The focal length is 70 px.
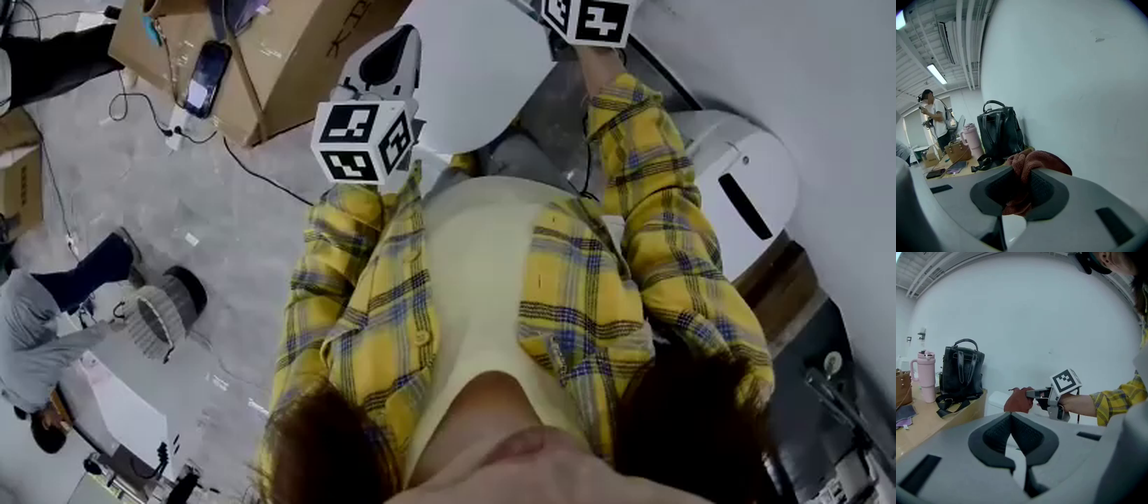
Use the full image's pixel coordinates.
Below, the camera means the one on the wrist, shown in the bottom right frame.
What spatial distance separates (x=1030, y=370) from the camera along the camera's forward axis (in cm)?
52.5

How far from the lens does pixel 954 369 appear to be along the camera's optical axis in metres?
0.289

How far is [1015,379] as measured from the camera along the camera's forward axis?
53.9 centimetres

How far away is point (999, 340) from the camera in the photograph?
0.493m

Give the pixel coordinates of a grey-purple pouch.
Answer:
(903, 415)

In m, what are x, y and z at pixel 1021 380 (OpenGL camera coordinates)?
(-0.001, -0.020, -0.539)

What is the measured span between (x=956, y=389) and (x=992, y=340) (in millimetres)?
414

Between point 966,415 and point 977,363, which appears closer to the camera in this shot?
point 966,415

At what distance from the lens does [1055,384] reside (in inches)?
8.36

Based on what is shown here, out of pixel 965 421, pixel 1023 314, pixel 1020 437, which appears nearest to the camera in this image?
pixel 1020 437

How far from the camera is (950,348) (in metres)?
0.256

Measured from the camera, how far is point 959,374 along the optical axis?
11.44 inches

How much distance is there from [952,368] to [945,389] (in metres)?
0.119

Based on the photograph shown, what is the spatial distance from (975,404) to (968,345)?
1.602ft

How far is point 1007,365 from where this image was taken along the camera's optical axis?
20.60 inches

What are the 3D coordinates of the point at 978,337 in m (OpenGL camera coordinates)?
(-0.342, 0.332, -0.488)

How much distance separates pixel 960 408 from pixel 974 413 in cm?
16.6
